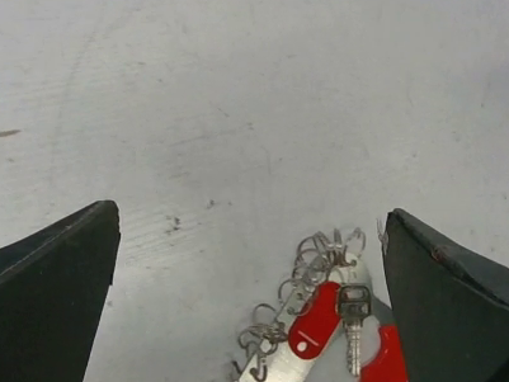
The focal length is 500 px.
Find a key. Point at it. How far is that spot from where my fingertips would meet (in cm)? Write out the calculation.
Where the fingertips would meet: pixel (248, 216), depth: about 14.9 cm
Key: pixel (353, 305), depth: about 30.0 cm
Ahead = object depth - fingertip depth = 30.0 - 14.9 = 15.1 cm
Right of the fingertips: about 5.8 cm
Down from the fingertips: about 7.1 cm
Straight-line distance = sqrt(ahead^2 + right^2 + down^2) = sqrt(15.1^2 + 5.8^2 + 7.1^2) = 17.7 cm
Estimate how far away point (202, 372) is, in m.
0.279
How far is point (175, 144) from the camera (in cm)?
31.1
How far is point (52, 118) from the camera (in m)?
0.301
